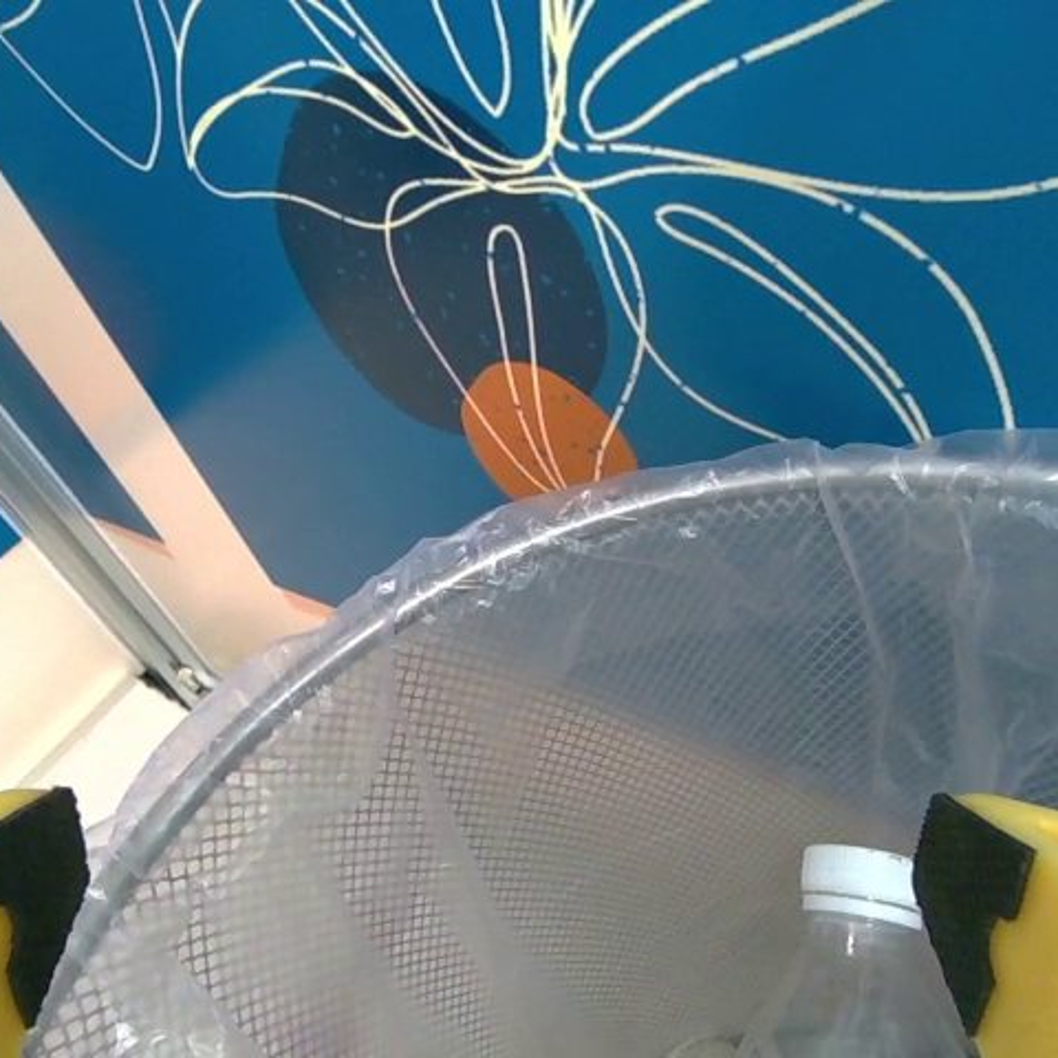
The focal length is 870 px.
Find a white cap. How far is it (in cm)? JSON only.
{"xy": [845, 880], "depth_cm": 23.9}
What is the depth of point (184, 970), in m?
0.159
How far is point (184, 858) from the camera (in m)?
0.165
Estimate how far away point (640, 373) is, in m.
0.211
